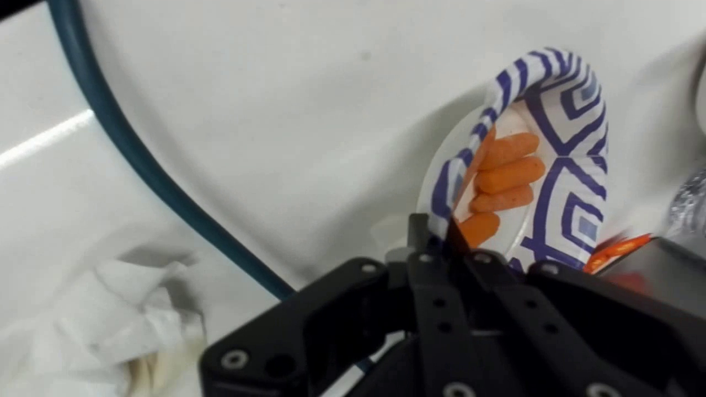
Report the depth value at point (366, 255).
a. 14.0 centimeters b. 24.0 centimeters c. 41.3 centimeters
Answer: b
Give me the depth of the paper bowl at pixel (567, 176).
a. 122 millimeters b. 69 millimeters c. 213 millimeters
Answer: c
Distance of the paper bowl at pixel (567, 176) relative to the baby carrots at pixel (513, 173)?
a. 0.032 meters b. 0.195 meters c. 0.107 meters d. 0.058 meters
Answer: a
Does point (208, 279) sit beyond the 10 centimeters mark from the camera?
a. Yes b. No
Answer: a
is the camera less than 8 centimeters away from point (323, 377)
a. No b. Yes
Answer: a
